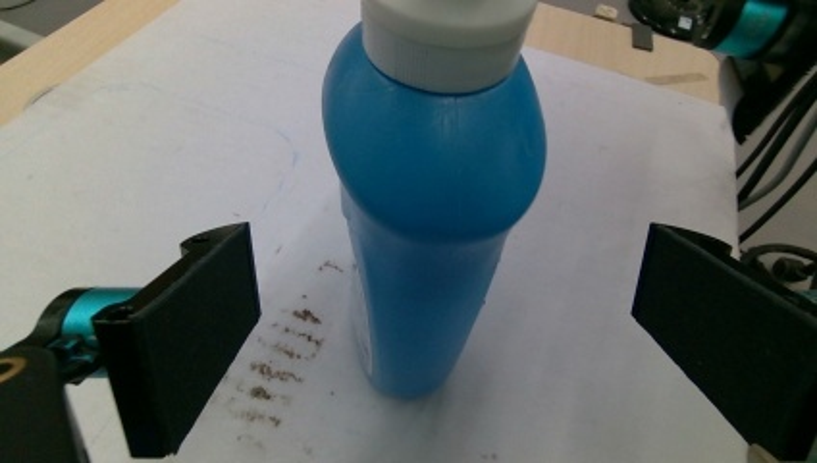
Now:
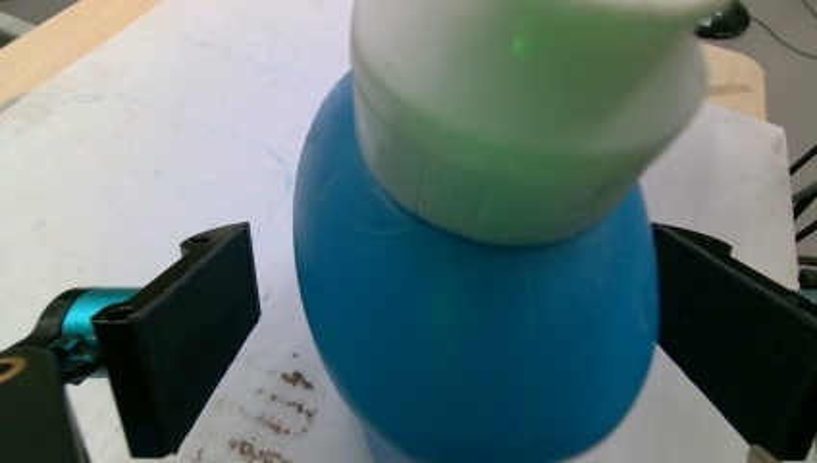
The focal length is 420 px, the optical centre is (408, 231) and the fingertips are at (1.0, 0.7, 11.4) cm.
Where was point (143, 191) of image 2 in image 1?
[166, 165]
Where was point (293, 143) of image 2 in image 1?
[298, 124]
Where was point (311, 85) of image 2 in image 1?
[311, 75]
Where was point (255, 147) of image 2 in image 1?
[264, 128]
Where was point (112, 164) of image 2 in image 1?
[138, 143]
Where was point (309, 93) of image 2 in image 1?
[310, 81]
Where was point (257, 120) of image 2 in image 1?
[265, 105]
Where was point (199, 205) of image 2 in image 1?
[217, 176]
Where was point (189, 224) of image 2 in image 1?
[208, 193]
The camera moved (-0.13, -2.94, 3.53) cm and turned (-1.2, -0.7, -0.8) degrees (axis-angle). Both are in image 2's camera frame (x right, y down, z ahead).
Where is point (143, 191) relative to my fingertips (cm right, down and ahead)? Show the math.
Same point in image 1: (166, 165)
Lens distortion: small
With the camera's turn undone = (166, 165) rotated by (1.2, 0.7, 0.8) degrees = (173, 153)
Disparity in y = 153 - 191 = -38 px
Pixels from centre = 153 - 231 = -78 px
Depth = (focal length · move down - pixels from centre · move ahead) / disparity = (420 · (-2.94) - (-78) · 3.53) / (-38) = (-1234.8 - (-275.34)) / (-38) = -959.46 / (-38) = 25.2 cm
Right of the camera ≈ -16.1 cm
Down from the camera ≈ -2.4 cm
From the fingertips = (right, down, depth) - fingertips = (-16.1, -2.4, 25.2) - (1.0, 0.7, 11.4) = (-17.1, -3.1, 13.8) cm
Between the fingers? no
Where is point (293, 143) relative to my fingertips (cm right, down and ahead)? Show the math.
Same point in image 1: (298, 124)
Lens distortion: small
With the camera's turn undone = (298, 124) rotated by (1.2, 0.7, 0.8) degrees = (304, 113)
Disparity in y = 113 - 143 = -30 px
Pixels from centre = 113 - 231 = -118 px
Depth = (focal length · move down - pixels from centre · move ahead) / disparity = (420 · (-2.94) - (-118) · 3.53) / (-30) = (-1234.8 - (-416.54)) / (-30) = -818.26 / (-30) = 27.3 cm
Right of the camera = (x - centre x) · depth / focal length = (293 - 408) · 27.3 / 420 = -7.5 cm
Down from the camera = (y - centre y) · depth / focal length = (143 - 231) · 27.3 / 420 = -5.7 cm
From the fingertips = (right, down, depth) - fingertips = (-7.5, -5.7, 27.3) - (1.0, 0.7, 11.4) = (-8.5, -6.4, 15.9) cm
Between the fingers? no
